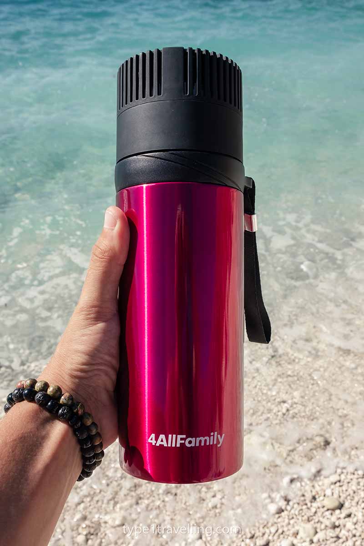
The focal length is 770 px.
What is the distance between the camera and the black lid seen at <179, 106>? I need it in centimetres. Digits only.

44.2

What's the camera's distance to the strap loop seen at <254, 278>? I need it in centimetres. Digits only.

53.2

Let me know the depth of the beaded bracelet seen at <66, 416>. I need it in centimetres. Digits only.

45.8

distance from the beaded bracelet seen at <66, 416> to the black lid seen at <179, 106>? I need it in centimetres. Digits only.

19.4

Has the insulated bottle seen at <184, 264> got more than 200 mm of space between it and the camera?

yes

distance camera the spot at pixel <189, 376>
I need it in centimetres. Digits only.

44.6

